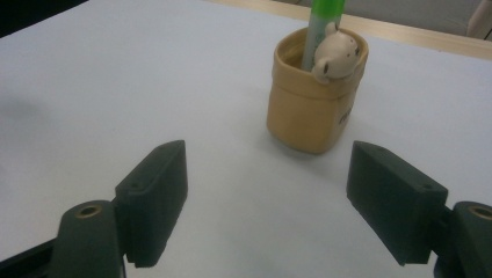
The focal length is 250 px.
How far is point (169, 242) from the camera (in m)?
0.182
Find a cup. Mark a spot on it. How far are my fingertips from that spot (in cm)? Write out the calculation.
Where the fingertips would meet: pixel (265, 153), depth ≈ 11.2 cm
Cup: pixel (310, 104), depth ≈ 18.4 cm
Ahead = object depth − fingertip depth = 18.4 − 11.2 = 7.2 cm
Right of the fingertips ≈ 3.8 cm
Down from the fingertips ≈ -3.1 cm
Total distance = √(ahead² + right² + down²) = √(7.2² + 3.8² + (-3.1)²) = 8.7 cm
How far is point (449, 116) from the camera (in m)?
0.248
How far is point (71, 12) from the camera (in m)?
0.442
